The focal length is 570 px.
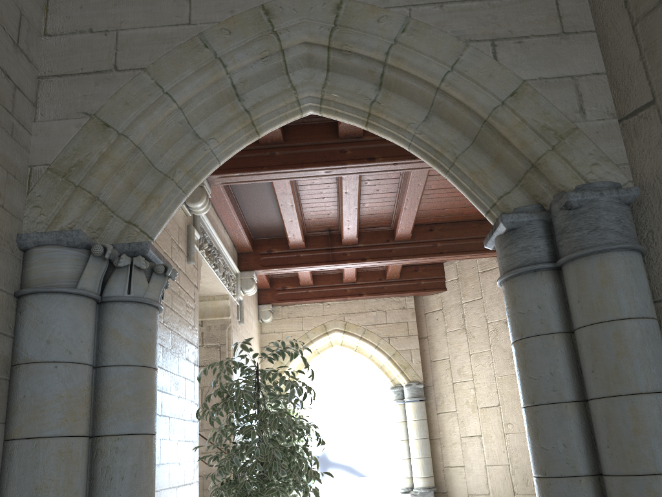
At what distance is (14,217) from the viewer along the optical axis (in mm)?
1946

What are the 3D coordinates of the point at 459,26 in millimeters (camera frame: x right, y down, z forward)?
(490, -948, 2188)

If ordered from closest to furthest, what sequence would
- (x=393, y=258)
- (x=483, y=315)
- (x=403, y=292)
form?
(x=393, y=258)
(x=483, y=315)
(x=403, y=292)

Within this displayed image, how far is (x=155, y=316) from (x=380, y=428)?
754cm

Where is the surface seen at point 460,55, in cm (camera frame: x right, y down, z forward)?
(49, -82, 215)

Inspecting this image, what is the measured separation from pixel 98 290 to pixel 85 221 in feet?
0.85

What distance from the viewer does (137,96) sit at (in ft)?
7.01

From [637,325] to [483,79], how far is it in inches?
40.1

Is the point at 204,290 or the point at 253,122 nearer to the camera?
the point at 253,122

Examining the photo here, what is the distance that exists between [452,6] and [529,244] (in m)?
0.97

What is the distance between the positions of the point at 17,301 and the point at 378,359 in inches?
243

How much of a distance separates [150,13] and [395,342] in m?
5.98

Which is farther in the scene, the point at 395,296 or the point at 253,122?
the point at 395,296

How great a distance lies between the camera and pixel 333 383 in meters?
9.40

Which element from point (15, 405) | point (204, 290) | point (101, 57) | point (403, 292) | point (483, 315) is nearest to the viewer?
point (15, 405)

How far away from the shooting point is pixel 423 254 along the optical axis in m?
6.34

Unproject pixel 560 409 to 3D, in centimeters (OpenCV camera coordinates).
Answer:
(76, 44, 190)

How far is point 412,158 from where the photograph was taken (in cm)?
415

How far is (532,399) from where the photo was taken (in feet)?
6.44

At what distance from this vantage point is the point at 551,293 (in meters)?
2.00

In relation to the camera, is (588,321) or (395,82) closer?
(588,321)

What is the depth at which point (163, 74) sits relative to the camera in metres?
2.16

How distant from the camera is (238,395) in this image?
3.01 meters
